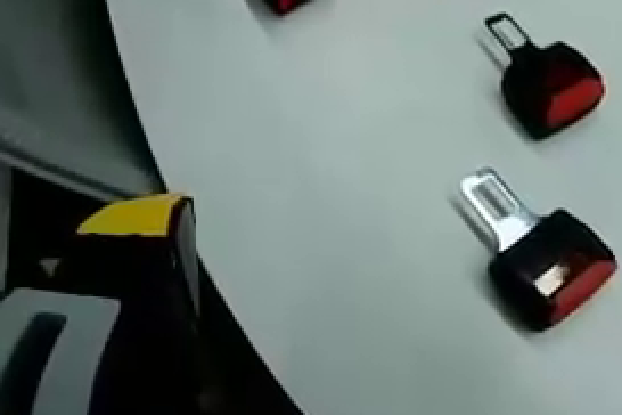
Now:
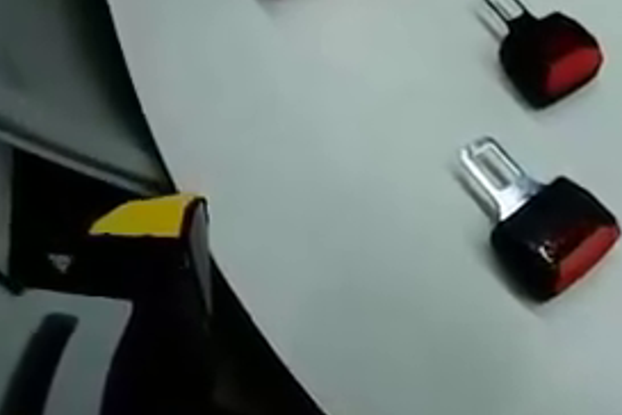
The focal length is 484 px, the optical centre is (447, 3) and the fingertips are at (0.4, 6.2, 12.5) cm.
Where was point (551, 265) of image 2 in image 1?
[547, 297]
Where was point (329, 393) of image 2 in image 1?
[322, 411]
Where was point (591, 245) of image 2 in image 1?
[587, 278]
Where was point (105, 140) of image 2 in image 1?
[105, 160]
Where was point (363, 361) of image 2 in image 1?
[357, 383]
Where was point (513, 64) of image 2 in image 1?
[514, 95]
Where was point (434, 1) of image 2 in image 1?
[436, 27]
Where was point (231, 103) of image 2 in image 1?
[231, 125]
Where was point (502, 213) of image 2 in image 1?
[500, 244]
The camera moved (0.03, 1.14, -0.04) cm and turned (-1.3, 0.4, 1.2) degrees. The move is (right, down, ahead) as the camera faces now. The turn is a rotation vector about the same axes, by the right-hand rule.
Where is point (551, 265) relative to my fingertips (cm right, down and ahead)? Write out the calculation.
In image 1: (547, 297)
Lens distortion: too large to triangulate
Depth ~ 20.0 cm
Right of the camera ~ 4.9 cm
Down from the camera ~ 12.3 cm
From the fingertips = (right, down, depth) - fingertips = (4.9, 12.3, 20.0) - (0.4, 6.2, 12.5) = (4.5, 6.1, 7.5) cm
Between the fingers? no
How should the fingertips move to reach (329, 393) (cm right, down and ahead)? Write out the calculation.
In image 1: (322, 411)
Lens distortion: too large to triangulate
Depth ~ 16.4 cm
Right of the camera ~ -5.4 cm
Down from the camera ~ 17.9 cm
From the fingertips = (right, down, depth) - fingertips = (-5.4, 17.9, 16.4) - (0.4, 6.2, 12.5) = (-5.8, 11.7, 3.9) cm
Between the fingers? no
